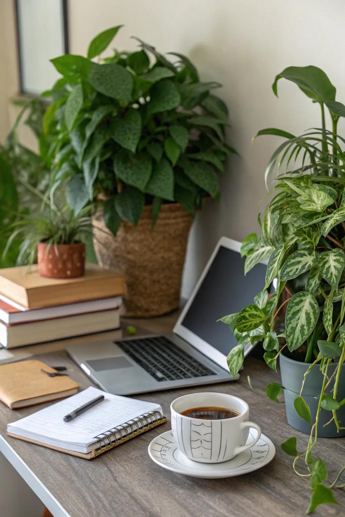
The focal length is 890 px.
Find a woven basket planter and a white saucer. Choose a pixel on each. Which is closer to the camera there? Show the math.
Woven basket planter: at (147, 258), depth: about 160.6 cm
White saucer: at (200, 470), depth: about 108.2 cm
Comparison: 108.2 < 160.6
Closer: white saucer
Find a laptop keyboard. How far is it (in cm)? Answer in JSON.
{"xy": [163, 358], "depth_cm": 143.2}
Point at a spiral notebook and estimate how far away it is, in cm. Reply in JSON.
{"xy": [88, 424], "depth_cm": 118.6}
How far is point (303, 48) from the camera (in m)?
1.417
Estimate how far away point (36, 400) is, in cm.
127.4
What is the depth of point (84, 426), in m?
1.181
